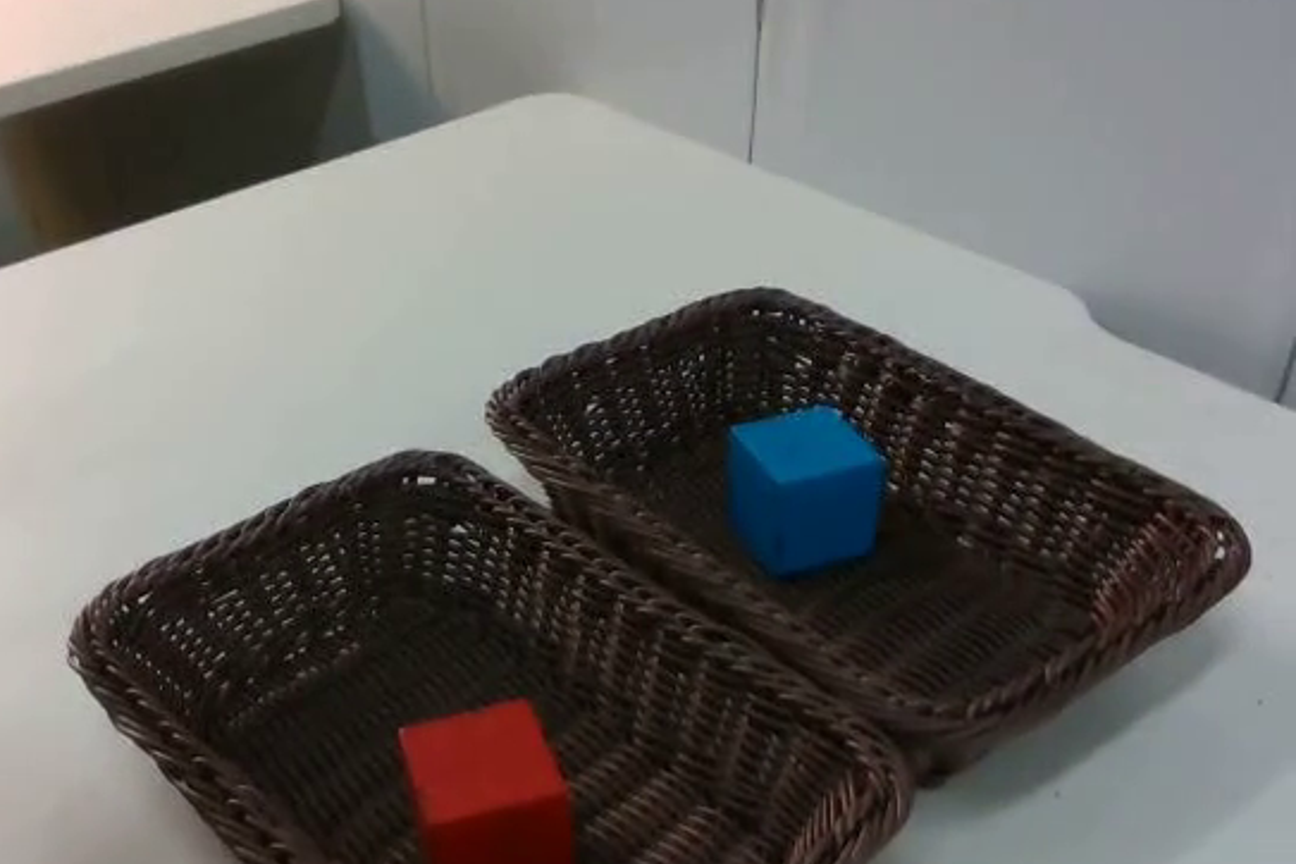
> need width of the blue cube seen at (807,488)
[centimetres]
7.0
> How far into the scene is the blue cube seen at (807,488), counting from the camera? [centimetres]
61.3
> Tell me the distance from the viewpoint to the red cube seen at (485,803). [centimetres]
48.1
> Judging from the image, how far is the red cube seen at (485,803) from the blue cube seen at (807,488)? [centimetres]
21.8
